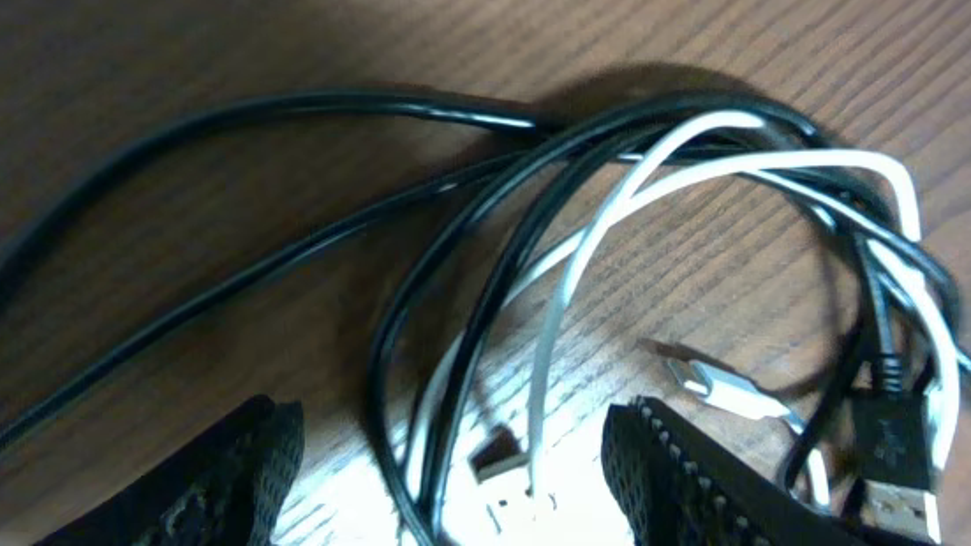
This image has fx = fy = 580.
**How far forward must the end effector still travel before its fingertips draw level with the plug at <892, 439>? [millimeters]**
About 24 mm.

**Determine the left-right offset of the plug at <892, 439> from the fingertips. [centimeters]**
Right 10.0 cm.

